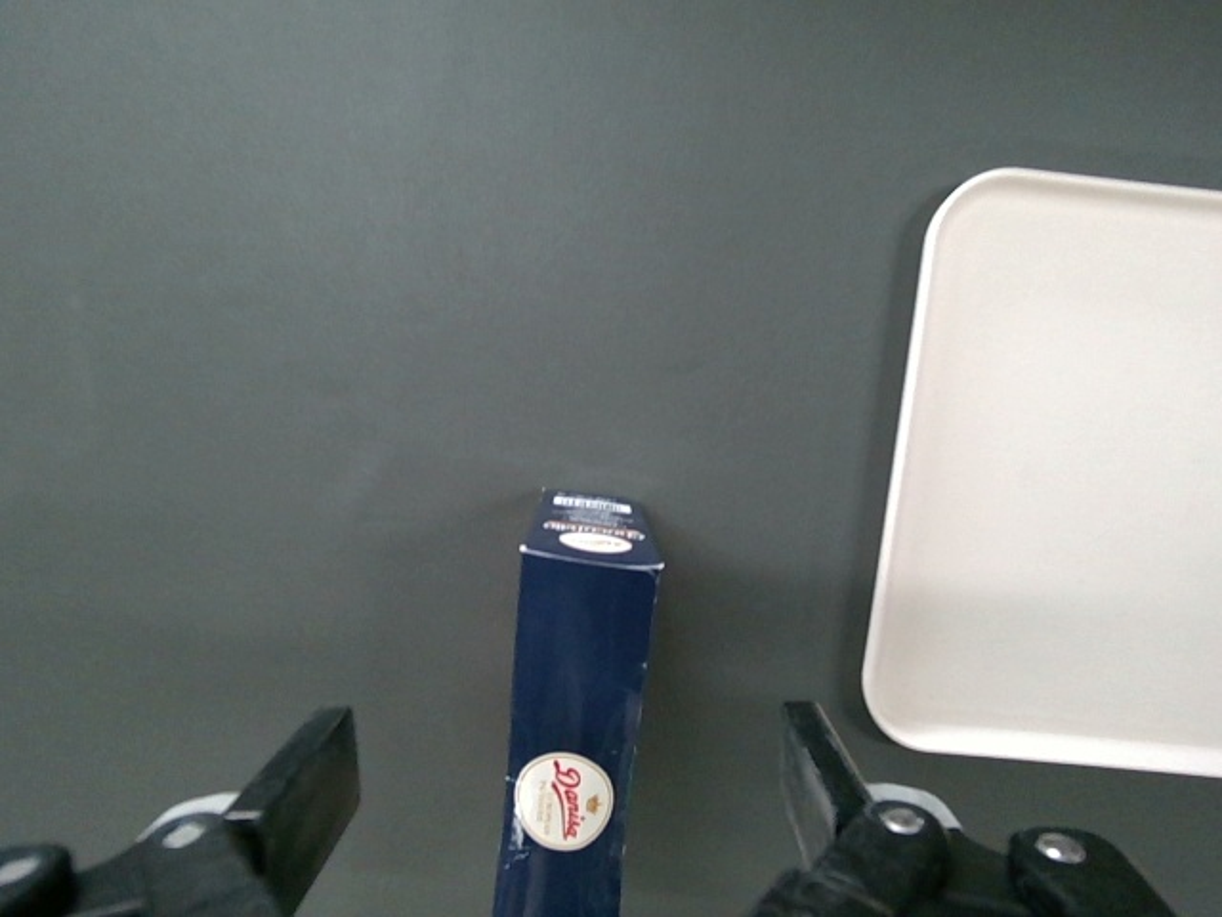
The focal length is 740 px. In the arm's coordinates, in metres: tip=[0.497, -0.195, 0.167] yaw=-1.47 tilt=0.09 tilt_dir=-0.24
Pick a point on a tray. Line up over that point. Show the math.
Tray: at (1068, 480)
Spot straight below the gripper: (567, 648)
Gap right in the image ≈ 0.214 m
Gap up in the image ≈ 0.032 m
Image right, in the arm's axes = (cos(yaw), sin(yaw)) = (cos(-1.47), sin(-1.47)) = (0.101, -0.995)
Image up, in the arm's axes = (-sin(yaw), cos(yaw)) = (0.995, 0.101)
Move = gap right × image right + gap up × image up = 0.214 × (0.101, -0.995) + 0.032 × (0.995, 0.101) = (0.053, -0.210) m
Target = tip + move = (0.497, -0.195) + (0.053, -0.210) = (0.550, -0.405) m
Length of the move = √(0.053² + (-0.210)²) = 0.217 m
Lined up to begin with (within 0.02 m)? 0.217 ≥ 0.02, so no
